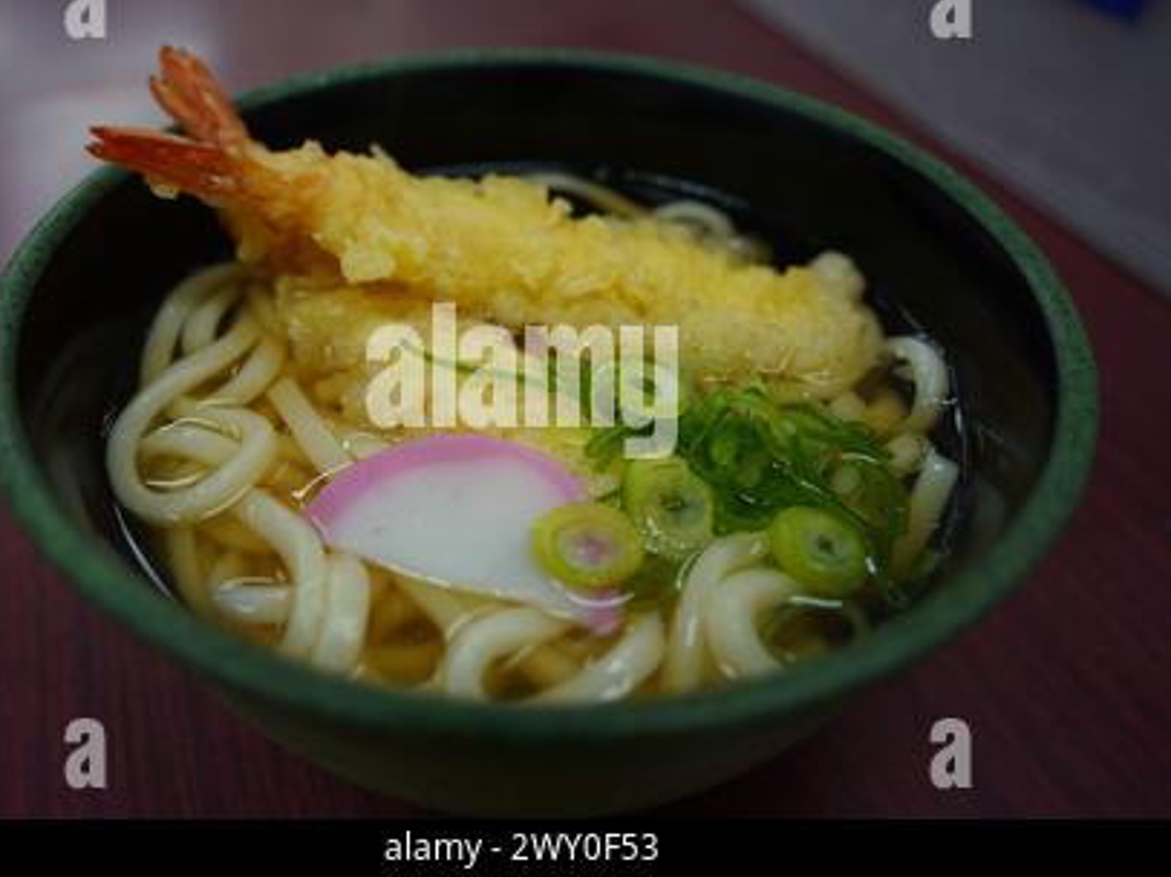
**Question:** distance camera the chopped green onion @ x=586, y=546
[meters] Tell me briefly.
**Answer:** The estimated depth of the chopped green onion @ x=586, y=546 from the camera is 0.324 m.

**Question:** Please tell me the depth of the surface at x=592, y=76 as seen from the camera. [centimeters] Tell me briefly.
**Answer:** The camera sees the surface at x=592, y=76 at a depth of 39.0 cm.

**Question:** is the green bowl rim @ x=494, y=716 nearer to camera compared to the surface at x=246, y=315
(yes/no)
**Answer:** Yes

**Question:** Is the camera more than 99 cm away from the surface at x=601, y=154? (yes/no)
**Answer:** No

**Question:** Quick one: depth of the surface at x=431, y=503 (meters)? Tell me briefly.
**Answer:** Relative to the camera, the surface at x=431, y=503 sits at a depth of 0.334 m.

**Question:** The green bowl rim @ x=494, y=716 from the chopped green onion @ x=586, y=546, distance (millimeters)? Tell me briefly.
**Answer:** From the green bowl rim @ x=494, y=716 to the chopped green onion @ x=586, y=546 it is 72 mm.

